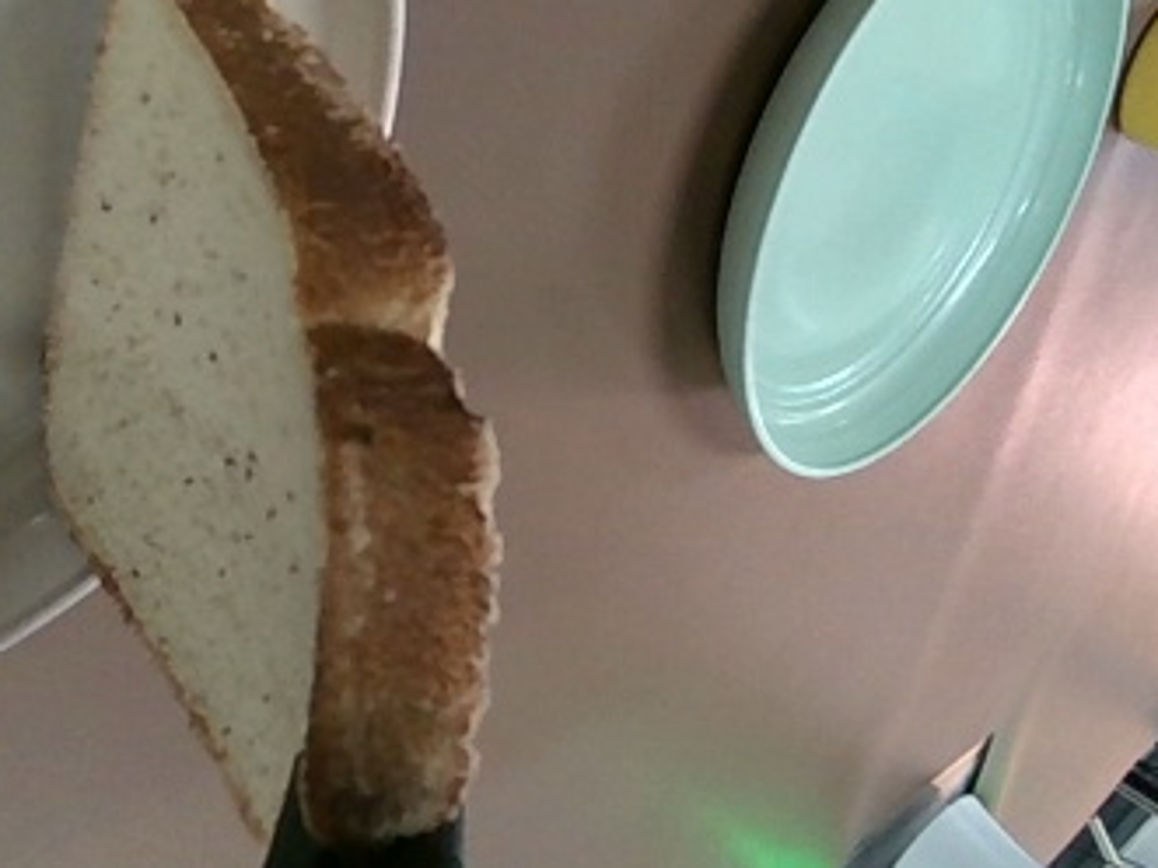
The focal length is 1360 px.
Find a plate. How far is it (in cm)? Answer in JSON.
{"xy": [918, 162], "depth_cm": 44.0}
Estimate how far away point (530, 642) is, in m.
0.411
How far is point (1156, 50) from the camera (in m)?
0.528
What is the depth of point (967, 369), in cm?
48.4
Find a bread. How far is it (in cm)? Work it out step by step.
Location: (271, 460)
Endpoints: (271, 5), (271, 824)
Size in pixels = 824 − 5 = 819 px
Physical size ≈ 10.2 cm
Distance = focal length × physical size / size in pixels = 1360 × 10.2 / 819 = 16.9 cm
